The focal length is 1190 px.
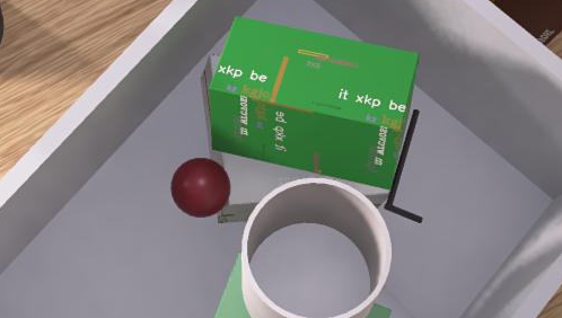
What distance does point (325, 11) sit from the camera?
0.947m

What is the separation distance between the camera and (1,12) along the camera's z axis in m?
0.902

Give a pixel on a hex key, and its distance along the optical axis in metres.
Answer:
(398, 173), 0.821 metres

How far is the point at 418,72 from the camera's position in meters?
0.921

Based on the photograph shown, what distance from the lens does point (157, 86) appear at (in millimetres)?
853

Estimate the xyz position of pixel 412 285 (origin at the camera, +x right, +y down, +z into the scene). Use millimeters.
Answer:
(99, 95, 905)

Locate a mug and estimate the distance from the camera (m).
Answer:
[313,266], 0.772 m

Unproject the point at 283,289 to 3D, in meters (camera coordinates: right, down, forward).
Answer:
(0.002, 0.083, 0.766)

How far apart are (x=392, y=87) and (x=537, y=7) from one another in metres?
0.178

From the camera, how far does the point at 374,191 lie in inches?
32.24

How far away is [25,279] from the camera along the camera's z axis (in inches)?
34.19

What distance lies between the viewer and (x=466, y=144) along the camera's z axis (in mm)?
936

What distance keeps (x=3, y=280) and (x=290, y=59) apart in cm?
28.4

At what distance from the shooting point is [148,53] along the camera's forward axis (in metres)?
0.750
